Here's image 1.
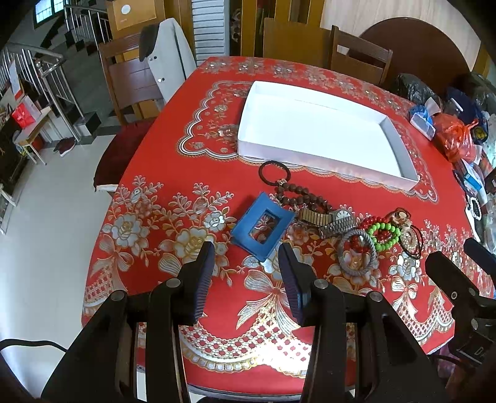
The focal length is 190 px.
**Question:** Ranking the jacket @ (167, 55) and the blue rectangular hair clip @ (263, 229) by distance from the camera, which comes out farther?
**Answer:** jacket

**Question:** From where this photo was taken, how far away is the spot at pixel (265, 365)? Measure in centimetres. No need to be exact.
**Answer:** 15

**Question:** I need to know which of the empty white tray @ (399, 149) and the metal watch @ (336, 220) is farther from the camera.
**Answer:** empty white tray

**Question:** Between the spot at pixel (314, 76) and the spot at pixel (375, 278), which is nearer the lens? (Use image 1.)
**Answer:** spot at pixel (375, 278)

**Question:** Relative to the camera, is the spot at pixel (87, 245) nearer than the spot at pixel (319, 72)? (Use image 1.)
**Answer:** No.

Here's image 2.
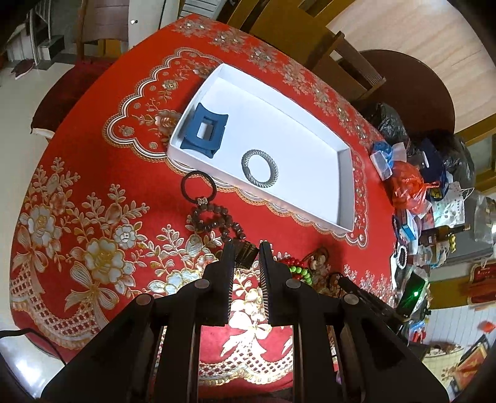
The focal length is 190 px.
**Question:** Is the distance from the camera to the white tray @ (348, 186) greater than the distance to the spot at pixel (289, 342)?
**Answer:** Yes.

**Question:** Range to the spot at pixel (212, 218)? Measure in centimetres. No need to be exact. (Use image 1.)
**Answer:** 24

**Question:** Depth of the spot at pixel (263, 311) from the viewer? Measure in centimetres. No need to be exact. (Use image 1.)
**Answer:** 18

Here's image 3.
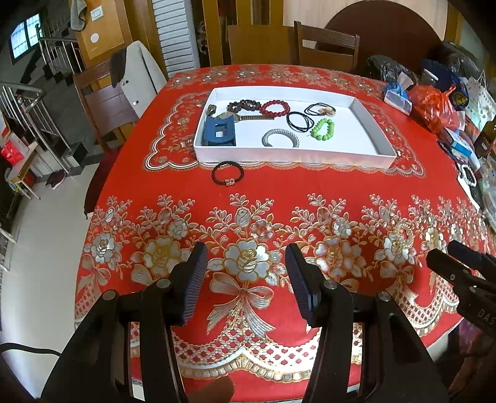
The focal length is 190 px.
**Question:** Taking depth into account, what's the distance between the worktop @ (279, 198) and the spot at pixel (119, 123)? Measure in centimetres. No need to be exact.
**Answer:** 96

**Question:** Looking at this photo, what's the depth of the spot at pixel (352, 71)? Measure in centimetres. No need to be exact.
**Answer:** 79

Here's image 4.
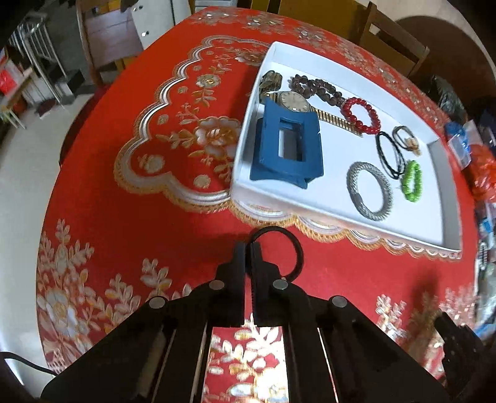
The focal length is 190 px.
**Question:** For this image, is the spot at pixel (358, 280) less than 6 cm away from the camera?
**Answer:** No.

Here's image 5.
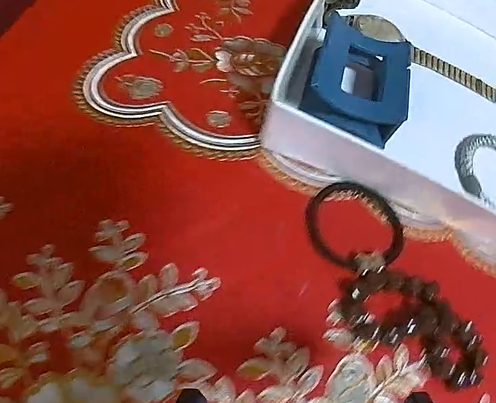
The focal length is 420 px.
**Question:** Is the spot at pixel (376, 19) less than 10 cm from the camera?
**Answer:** No.

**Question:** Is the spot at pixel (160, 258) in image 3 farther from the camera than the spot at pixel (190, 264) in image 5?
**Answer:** Yes.

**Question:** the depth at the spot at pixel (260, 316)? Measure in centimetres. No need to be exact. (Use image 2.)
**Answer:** 23

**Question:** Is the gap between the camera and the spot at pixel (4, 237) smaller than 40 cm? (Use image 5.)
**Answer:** Yes.

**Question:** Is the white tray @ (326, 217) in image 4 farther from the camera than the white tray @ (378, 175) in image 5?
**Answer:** No.

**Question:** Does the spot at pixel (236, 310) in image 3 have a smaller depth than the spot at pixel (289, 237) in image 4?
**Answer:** No.

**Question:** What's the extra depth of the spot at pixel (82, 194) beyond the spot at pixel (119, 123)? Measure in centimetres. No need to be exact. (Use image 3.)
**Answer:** 49

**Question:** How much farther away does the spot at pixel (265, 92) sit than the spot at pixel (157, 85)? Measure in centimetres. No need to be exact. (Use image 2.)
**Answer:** 8

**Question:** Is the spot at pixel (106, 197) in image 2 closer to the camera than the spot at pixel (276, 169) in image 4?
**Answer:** No.

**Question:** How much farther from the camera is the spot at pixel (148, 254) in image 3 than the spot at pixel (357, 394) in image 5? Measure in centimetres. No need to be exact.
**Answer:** 6

